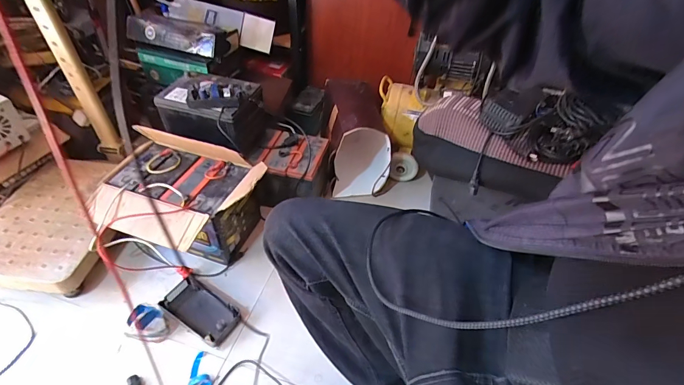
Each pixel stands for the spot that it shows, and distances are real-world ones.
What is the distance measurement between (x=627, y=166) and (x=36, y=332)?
111.0 centimetres

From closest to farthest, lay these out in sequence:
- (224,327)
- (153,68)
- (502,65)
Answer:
(502,65), (224,327), (153,68)

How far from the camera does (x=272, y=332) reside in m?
0.863

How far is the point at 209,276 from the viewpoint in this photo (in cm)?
95.9

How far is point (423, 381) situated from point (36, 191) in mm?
1133

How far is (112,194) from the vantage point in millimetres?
883

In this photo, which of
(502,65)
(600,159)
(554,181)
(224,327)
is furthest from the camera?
(224,327)

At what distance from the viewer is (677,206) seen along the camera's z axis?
0.194m

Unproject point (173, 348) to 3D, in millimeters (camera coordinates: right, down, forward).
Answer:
(-379, 351, 824)

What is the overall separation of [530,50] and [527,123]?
55.8 centimetres

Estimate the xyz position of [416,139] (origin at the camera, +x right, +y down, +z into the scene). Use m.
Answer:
(0.193, -0.138, 0.948)

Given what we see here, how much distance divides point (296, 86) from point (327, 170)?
0.365 metres

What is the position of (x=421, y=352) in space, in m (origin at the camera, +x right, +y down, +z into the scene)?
(0.087, 0.176, 0.404)

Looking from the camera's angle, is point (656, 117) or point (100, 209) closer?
point (656, 117)

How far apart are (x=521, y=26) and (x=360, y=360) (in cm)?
50.6

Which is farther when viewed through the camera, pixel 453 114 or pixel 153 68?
pixel 153 68

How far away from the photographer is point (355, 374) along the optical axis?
57.0 centimetres

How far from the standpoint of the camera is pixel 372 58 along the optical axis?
4.122 feet

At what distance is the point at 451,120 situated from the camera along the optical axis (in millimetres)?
901

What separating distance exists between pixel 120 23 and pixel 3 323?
3.094 ft

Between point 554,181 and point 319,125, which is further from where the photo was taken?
point 319,125

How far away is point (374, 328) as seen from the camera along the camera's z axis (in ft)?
1.561

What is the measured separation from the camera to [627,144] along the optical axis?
212 mm
